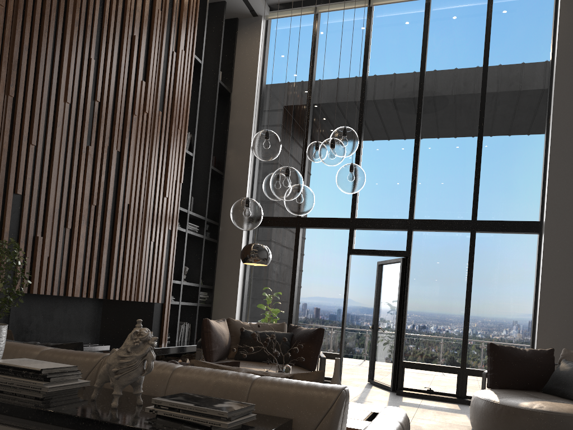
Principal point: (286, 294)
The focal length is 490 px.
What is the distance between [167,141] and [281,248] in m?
2.50

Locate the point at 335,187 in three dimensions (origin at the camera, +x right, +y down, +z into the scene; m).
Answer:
(0.76, -1.66, 7.60)

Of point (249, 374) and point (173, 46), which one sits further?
point (173, 46)

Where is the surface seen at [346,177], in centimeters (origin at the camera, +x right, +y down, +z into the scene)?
(46, -90, 378)

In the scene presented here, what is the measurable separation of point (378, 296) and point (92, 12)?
5377 millimetres

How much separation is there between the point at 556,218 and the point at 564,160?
2.44ft

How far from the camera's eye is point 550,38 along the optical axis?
6.70m

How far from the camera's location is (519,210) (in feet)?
22.0

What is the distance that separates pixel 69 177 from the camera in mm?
4711

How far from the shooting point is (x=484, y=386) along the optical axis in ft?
17.9

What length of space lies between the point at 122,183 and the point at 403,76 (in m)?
4.56

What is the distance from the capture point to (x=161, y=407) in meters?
1.47

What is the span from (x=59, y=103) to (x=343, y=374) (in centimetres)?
614

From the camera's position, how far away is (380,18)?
24.7ft

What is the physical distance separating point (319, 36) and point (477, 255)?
4290 millimetres

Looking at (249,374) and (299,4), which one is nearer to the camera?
(249,374)

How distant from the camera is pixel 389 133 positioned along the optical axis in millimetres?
7369

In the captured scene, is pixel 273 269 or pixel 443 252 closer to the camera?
pixel 443 252

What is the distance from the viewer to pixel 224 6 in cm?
759

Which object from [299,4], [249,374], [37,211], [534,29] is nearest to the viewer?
[249,374]

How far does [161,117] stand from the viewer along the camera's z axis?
602 centimetres

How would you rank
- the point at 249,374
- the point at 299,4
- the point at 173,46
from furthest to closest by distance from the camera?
the point at 299,4 → the point at 173,46 → the point at 249,374

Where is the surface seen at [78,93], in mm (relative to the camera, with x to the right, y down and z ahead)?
(-2013, -1950, 4742)
